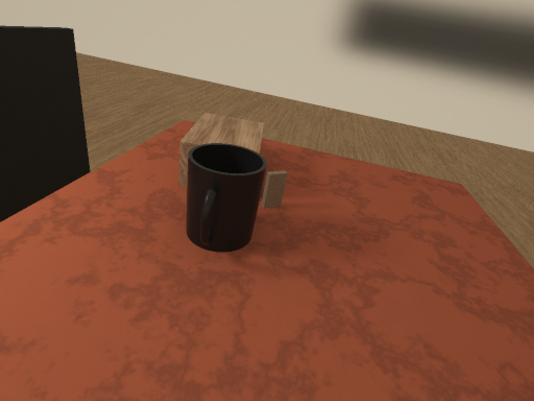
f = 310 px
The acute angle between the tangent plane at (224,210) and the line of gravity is 1 degree.
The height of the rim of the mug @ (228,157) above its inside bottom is 4.4 inches.
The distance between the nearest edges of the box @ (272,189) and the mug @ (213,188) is 2.1 inches.
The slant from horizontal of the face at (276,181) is 90 degrees.
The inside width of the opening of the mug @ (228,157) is 3.5 inches.
